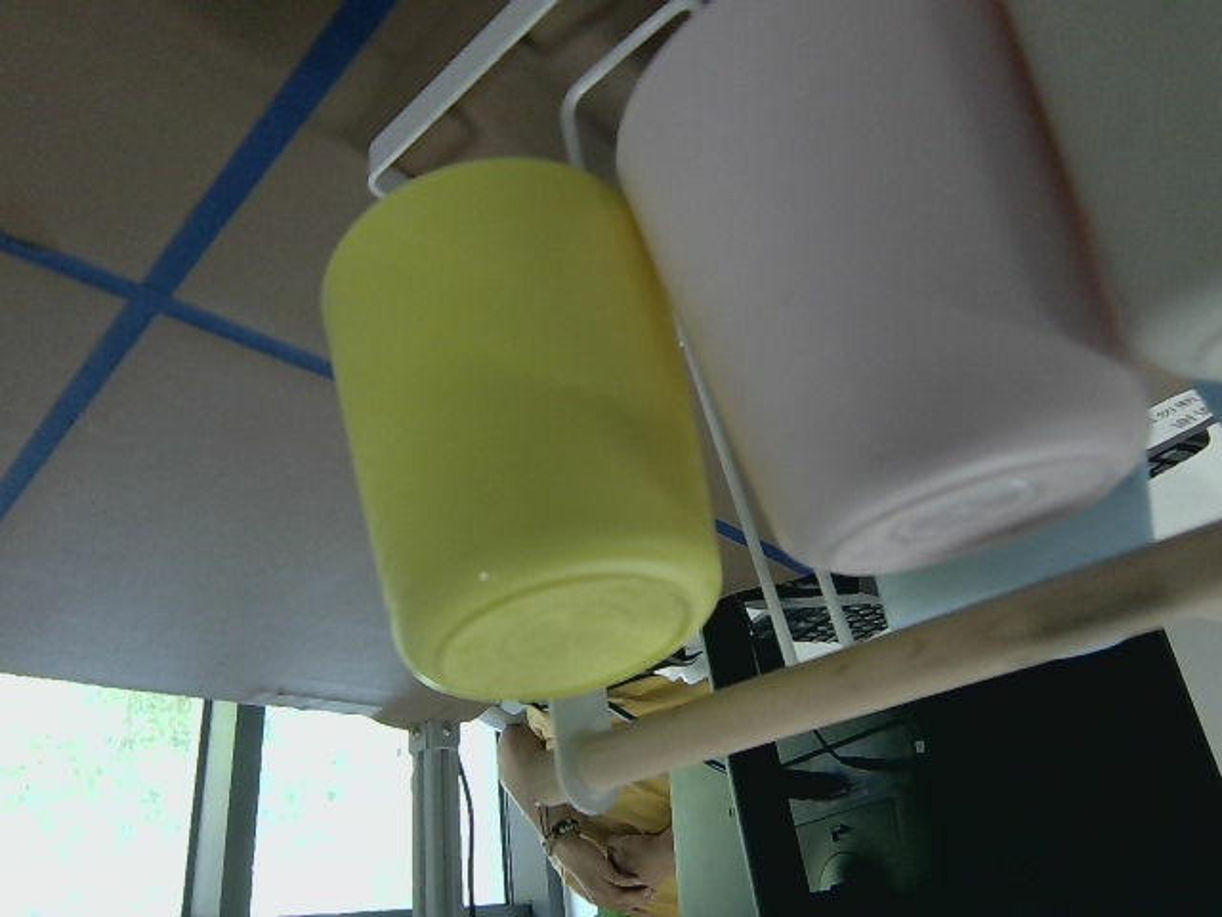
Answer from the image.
<question>Excluding the object nearer the right edge of the view, which one remains, the yellow cup at (518, 423) or the pink cup at (858, 268)?
A: the pink cup
B: the yellow cup</question>
<answer>B</answer>
<question>If a robot told to pick up whichever of the pink cup at (858, 268) or the yellow cup at (518, 423) is on the right grabbed the wrong one, which did it grab?
A: the pink cup
B: the yellow cup</question>
<answer>B</answer>
